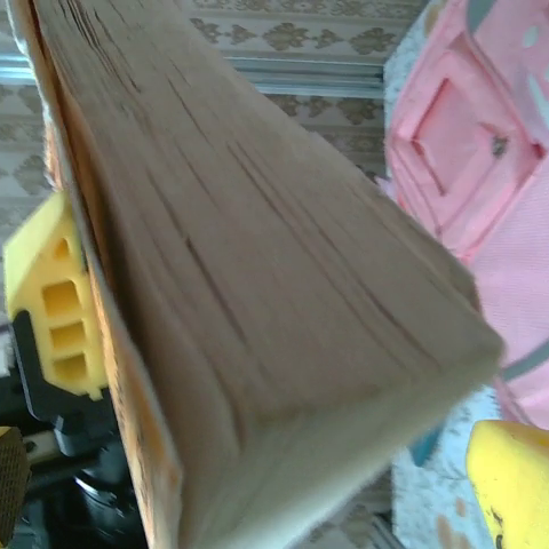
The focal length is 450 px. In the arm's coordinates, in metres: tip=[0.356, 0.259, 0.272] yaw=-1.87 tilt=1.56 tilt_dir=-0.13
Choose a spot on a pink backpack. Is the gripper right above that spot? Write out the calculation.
Pink backpack: pixel (494, 140)
Spot straight below the gripper: right of the image
Error right in the image ≈ -0.009 m
Error up in the image ≈ 0.255 m
Image right, in the arm's axes = (cos(yaw), sin(yaw)) = (cos(-1.87), sin(-1.87)) = (-0.295, -0.956)
Image up, in the arm's axes = (-sin(yaw), cos(yaw)) = (0.956, -0.295)
Move = error right × image right + error up × image up = -0.009 × (-0.295, -0.956) + 0.255 × (0.956, -0.295) = (0.246, -0.067) m
New position = tip + move = (0.356, 0.259) + (0.246, -0.067) = (0.602, 0.192) m
Distance to move = √(0.246² + (-0.067)²) = 0.255 m
Lined up (within 0.02 m)? 0.255 ≥ 0.02, so no
